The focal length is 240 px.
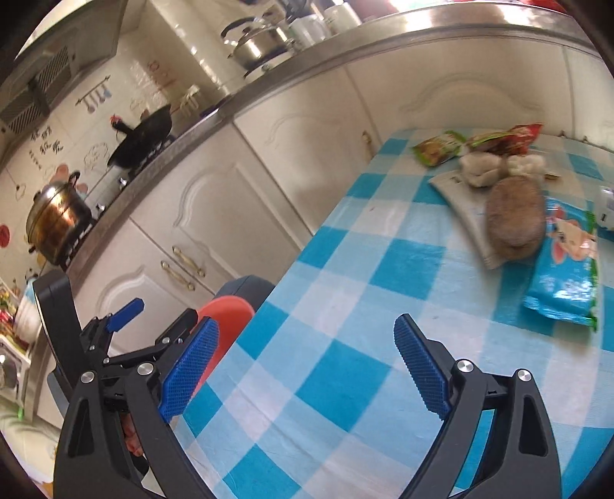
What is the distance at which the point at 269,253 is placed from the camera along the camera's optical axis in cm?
81.9

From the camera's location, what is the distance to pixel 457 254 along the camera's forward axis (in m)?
0.17

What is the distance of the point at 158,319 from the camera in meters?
0.56

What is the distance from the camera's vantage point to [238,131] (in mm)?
640

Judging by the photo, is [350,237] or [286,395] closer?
[286,395]

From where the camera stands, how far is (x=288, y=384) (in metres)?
0.17

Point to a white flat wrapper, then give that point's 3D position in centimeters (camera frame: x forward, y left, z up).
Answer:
[456, 192], at (20.1, -15.1, 6.3)

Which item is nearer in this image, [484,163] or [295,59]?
[484,163]

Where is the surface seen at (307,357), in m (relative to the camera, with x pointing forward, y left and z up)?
(0.181, 0.001, -0.084)

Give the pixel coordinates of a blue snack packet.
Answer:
[564,268]

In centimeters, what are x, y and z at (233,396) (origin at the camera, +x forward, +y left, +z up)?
(18.3, 6.9, -13.2)

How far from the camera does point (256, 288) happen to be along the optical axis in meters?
0.52

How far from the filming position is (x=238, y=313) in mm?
440

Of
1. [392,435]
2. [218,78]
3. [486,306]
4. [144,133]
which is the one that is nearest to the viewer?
[392,435]

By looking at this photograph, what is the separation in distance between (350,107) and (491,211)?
1.209 ft

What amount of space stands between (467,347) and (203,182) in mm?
681

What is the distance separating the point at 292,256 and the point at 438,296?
29.57 inches

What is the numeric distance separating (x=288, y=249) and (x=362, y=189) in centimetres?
59.3

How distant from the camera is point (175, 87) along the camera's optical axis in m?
0.82
